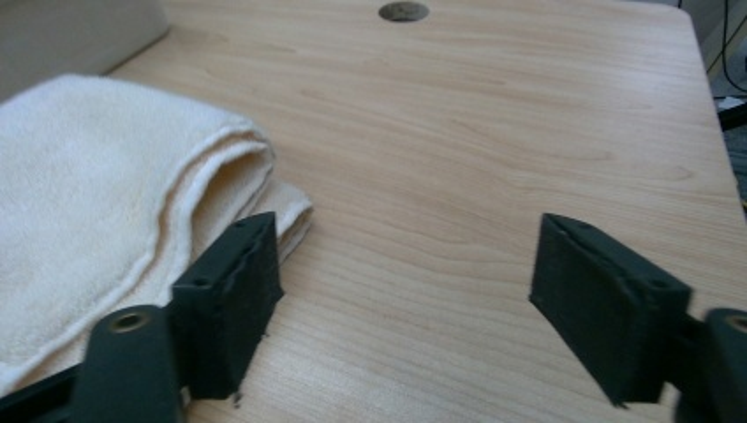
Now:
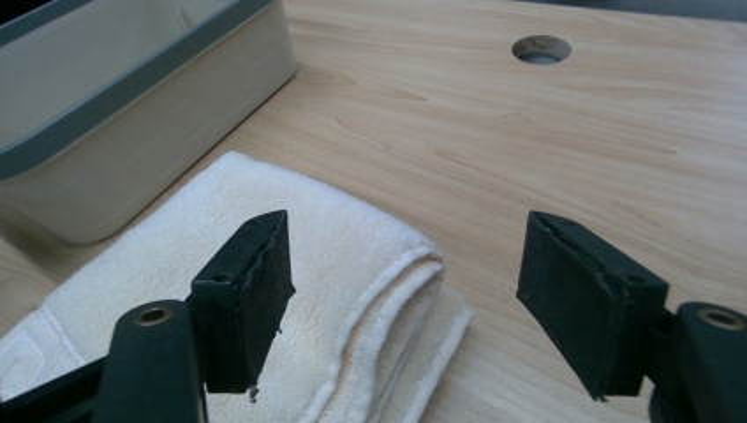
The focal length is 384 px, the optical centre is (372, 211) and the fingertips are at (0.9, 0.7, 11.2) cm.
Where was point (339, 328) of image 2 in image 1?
[155, 198]
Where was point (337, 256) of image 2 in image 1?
[161, 141]
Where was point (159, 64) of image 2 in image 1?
out of view
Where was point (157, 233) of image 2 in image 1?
out of view
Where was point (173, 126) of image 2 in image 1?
[8, 62]
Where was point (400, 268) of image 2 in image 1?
[217, 138]
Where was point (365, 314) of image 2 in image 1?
[181, 180]
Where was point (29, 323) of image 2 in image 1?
out of view
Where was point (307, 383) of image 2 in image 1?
[124, 257]
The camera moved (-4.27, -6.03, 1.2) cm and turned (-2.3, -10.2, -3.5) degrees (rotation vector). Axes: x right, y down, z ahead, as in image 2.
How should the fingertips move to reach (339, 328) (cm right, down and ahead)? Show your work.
In image 1: (155, 198)
Lens distortion: small
Without the rotation = (155, 198) rotated by (2.3, 10.2, 3.5) degrees = (239, 174)
Parallax in y = 174 - 328 = -154 px
Pixels from centre = 174 - 211 = -37 px
Depth = (focal length × move down - pixels from centre × move ahead) / parallax = (384 × (-6.03) - (-37) × 1.2) / (-154) = (-2315.52 - (-44.4)) / (-154) = -2271.12 / (-154) = 14.7 cm
Right of the camera = (x - centre x) × depth / focal length = (339 - 372) × 14.7 / 384 = -1.3 cm
Down from the camera = (y - centre y) × depth / focal length = (328 - 211) × 14.7 / 384 = 4.5 cm
Offset = (right, down, depth) - fingertips = (-1.3, 4.5, 14.7) - (0.9, 0.7, 11.2) = (-2.2, 3.8, 3.5) cm
Would closing now pinch that exact spot? no
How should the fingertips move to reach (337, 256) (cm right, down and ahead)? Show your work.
In image 1: (161, 141)
Lens distortion: small
Without the rotation = (161, 141) rotated by (2.3, 10.2, 3.5) degrees = (246, 121)
Parallax in y = 121 - 256 = -135 px
Pixels from centre = 121 - 211 = -90 px
Depth = (focal length × move down - pixels from centre × move ahead) / parallax = (384 × (-6.03) - (-90) × 1.2) / (-135) = (-2315.52 - (-108)) / (-135) = -2207.52 / (-135) = 16.4 cm
Right of the camera = (x - centre x) × depth / focal length = (337 - 372) × 16.4 / 384 = -1.5 cm
Down from the camera = (y - centre y) × depth / focal length = (256 - 211) × 16.4 / 384 = 1.9 cm
Offset = (right, down, depth) - fingertips = (-1.5, 1.9, 16.4) - (0.9, 0.7, 11.2) = (-2.4, 1.2, 5.2) cm
Would closing now pinch that exact spot? no
